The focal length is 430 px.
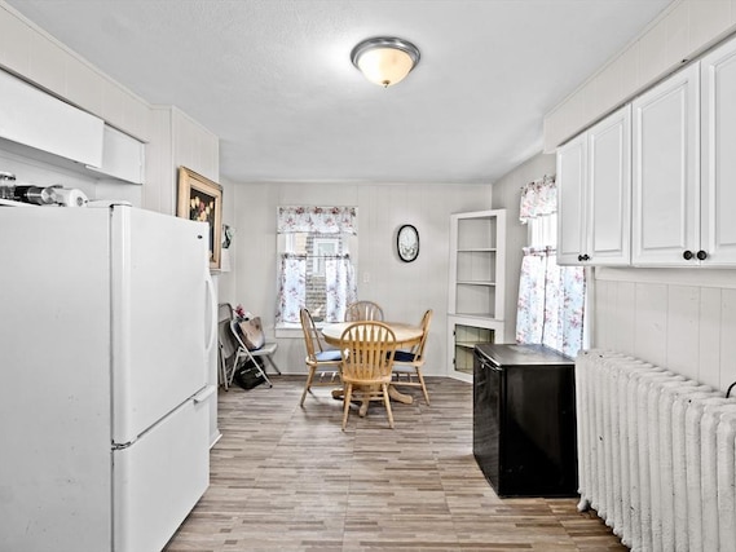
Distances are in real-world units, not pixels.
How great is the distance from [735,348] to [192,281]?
2467 mm

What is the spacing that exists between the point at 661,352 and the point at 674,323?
17 cm

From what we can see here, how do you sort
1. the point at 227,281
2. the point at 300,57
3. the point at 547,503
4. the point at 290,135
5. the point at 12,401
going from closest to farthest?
the point at 12,401 < the point at 300,57 < the point at 547,503 < the point at 290,135 < the point at 227,281

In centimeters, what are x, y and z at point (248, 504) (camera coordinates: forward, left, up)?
(252, 69, -133)

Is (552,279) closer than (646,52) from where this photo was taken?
No

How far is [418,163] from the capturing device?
430 cm

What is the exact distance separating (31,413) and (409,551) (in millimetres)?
1767

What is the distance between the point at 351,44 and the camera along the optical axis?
198cm

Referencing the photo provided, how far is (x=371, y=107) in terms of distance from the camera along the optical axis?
279cm

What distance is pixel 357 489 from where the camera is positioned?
2684 mm

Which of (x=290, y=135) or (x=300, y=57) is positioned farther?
(x=290, y=135)

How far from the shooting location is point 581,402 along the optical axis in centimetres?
230

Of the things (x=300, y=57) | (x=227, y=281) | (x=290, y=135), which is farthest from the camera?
(x=227, y=281)

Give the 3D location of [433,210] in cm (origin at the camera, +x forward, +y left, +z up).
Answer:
(537, -83, 82)

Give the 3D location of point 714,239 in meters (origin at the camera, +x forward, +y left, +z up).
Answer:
(1.39, -1.14, 0.12)

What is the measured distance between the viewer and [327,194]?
5382 millimetres

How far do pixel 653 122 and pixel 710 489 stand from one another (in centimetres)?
137

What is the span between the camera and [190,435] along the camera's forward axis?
2315 millimetres

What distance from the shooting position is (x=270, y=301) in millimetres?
5428

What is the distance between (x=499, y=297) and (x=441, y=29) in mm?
3314

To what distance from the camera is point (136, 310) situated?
1.82 m

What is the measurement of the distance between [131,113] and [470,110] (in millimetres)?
2104

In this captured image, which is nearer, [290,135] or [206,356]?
[206,356]
